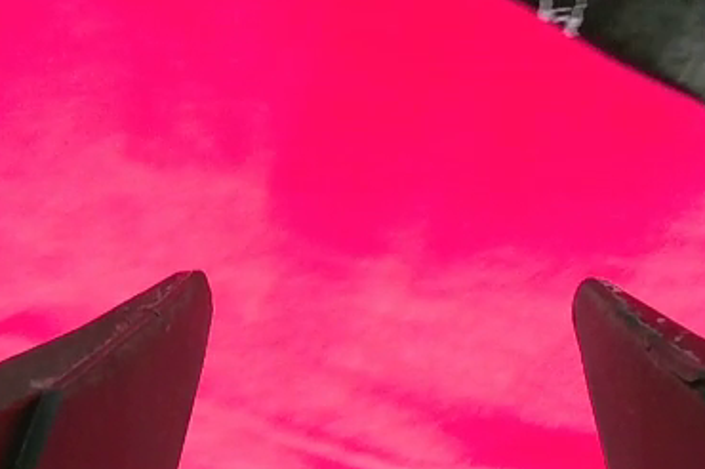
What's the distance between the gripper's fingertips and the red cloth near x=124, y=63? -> It measures 8.3 centimetres.
